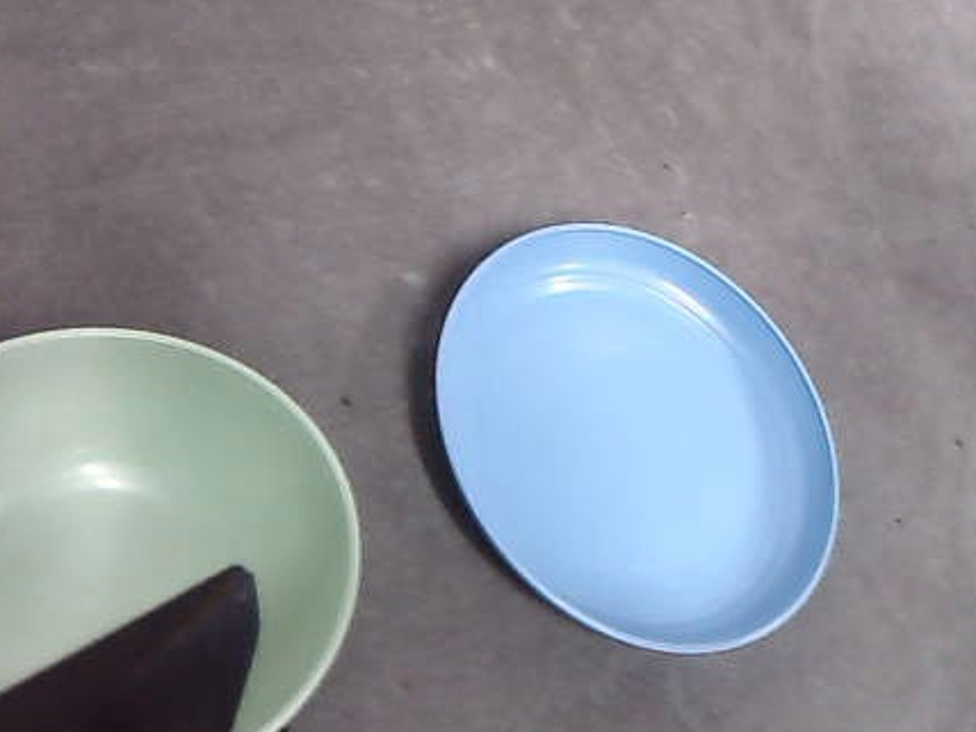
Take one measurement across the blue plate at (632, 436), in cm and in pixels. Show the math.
Real size ≈ 20.0 cm
Opposite edges: (470, 272), (804, 606)
Size in pixels = √((804 − 470)² + (606 − 272)²) = 472 px
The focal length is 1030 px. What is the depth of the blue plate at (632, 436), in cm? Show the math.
Distance from the camera = focal length × real size ÷ size in pixels = 1030 × 20.0 ÷ 472 = 43.6 cm
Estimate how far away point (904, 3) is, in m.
0.82
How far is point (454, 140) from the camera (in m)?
0.50
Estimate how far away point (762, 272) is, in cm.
57.6
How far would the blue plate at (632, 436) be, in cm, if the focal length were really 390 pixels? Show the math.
Distance from the camera = focal length × real size ÷ size in pixels = 390 × 20.0 ÷ 472 = 16.5 cm
